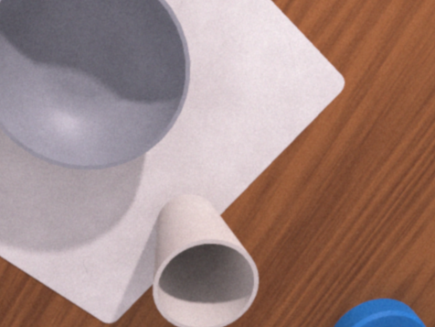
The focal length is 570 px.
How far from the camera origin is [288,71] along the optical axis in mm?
420

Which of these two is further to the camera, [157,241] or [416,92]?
[416,92]

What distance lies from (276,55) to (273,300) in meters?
0.212

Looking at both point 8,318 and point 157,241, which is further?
point 8,318

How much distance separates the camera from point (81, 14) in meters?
0.375

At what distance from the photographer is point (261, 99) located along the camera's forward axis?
0.423 meters

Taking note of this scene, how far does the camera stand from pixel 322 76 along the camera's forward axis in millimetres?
426

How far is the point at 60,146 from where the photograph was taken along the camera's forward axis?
0.379 meters

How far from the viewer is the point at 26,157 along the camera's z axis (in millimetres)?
406

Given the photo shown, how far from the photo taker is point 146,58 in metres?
0.389

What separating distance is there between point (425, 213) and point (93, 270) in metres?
0.281

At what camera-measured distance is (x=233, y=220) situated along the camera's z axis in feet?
1.497

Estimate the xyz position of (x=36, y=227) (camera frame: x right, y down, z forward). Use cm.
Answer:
(-13.7, 4.8, 42.6)

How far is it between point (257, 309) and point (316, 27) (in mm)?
240

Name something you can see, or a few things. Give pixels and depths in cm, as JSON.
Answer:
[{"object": "cup", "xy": [200, 271], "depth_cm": 42.6}, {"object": "bowl", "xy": [82, 64], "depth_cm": 38.7}]

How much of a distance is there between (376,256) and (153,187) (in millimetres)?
207

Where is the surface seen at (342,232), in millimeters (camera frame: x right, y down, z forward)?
(105, 58, 480)
